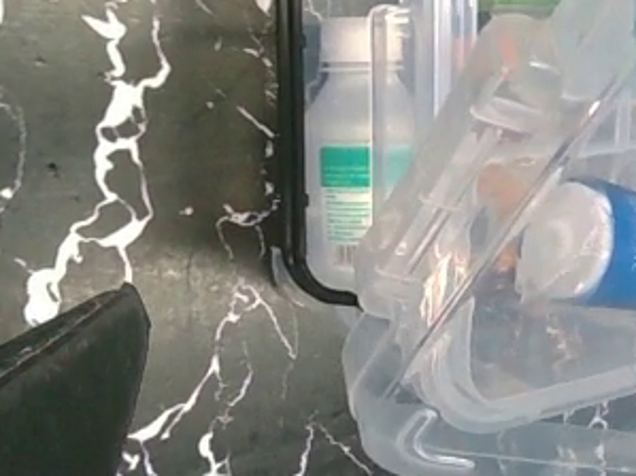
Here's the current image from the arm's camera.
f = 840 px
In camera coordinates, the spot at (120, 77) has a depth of 29.1cm.
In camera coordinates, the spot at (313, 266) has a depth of 30.5cm.
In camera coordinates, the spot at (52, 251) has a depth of 29.3cm.
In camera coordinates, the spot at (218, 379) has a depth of 32.6cm.
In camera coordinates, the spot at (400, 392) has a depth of 21.1cm.
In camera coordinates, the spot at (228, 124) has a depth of 30.9cm.
